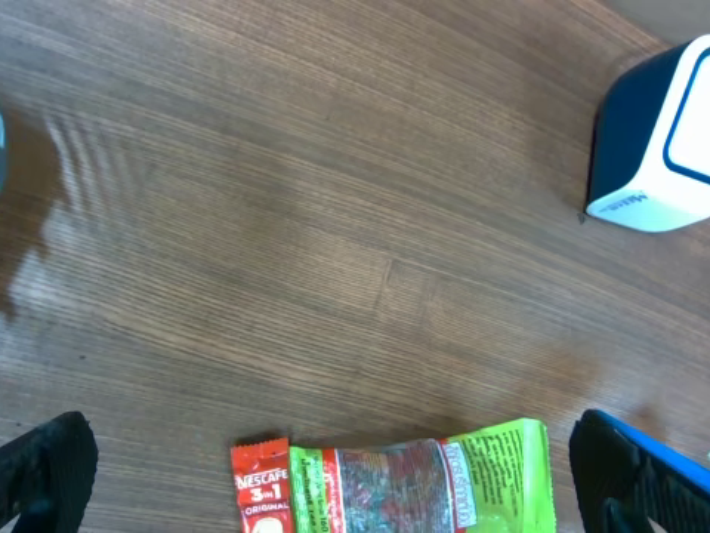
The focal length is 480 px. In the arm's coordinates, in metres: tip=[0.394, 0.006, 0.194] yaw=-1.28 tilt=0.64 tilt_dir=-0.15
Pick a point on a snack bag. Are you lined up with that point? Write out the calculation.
Snack bag: pixel (463, 483)
Where the gripper would land, going straight down: (231, 360)
Gap right in the image: about 0.135 m
Gap up in the image: about -0.072 m
Image right, in the arm's axes = (cos(yaw), sin(yaw)) = (cos(-1.28), sin(-1.28)) = (0.287, -0.958)
Image up, in the arm's axes = (-sin(yaw), cos(yaw)) = (0.958, 0.287)
Move = gap right * image right + gap up * image up = 0.135 * (0.287, -0.958) + (-0.072) * (0.958, 0.287) = (-0.030, -0.150) m
Target = tip + move = (0.394, 0.006) + (-0.030, -0.150) = (0.364, -0.144) m
Distance to move = sqrt((-0.030)^2 + (-0.150)^2) = 0.153 m
Lined up (within 0.02 m)? 0.153 >= 0.02, so no
